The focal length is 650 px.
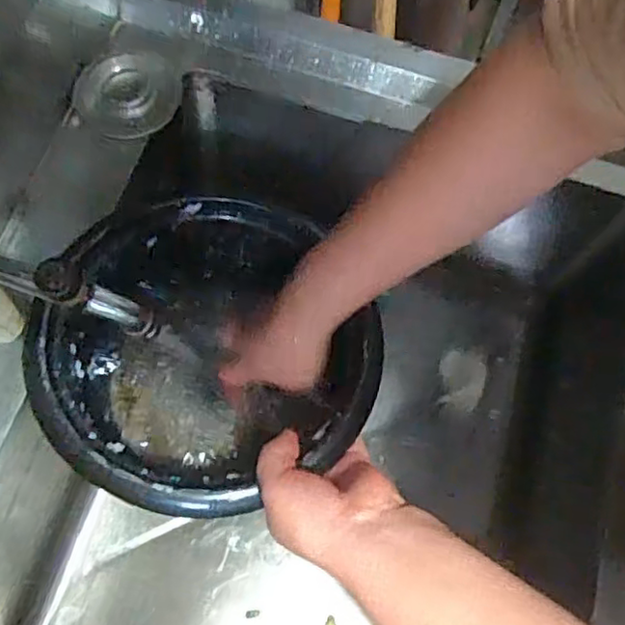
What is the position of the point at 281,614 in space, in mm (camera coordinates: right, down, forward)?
(-30, 290, 618)

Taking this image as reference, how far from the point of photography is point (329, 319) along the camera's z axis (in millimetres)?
435

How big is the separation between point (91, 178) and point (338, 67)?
0.725 feet

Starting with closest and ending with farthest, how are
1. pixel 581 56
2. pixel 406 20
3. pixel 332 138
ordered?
1. pixel 581 56
2. pixel 332 138
3. pixel 406 20

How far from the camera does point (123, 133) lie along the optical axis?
1.677 feet

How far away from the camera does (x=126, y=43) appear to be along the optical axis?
0.56 metres

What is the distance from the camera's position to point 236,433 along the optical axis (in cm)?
51.2

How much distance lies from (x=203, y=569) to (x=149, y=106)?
432 mm

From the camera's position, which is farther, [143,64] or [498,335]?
[498,335]

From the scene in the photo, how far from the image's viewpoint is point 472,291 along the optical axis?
725 millimetres

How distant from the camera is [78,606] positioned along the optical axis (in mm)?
598

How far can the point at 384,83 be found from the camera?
1.757 feet

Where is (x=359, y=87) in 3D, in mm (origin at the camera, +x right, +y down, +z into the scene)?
(39, -188, 539)

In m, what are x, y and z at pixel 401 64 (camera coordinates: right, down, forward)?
(0.074, -0.205, 0.533)

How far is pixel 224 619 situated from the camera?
24.07 inches

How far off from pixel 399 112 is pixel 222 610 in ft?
1.59

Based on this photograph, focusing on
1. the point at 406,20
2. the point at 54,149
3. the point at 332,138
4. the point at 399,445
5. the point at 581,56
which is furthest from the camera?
the point at 406,20

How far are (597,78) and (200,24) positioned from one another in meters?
0.35

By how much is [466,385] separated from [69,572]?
1.438ft

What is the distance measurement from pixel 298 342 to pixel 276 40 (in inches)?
10.38

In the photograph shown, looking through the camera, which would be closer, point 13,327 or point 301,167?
point 13,327

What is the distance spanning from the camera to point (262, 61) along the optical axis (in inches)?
21.33
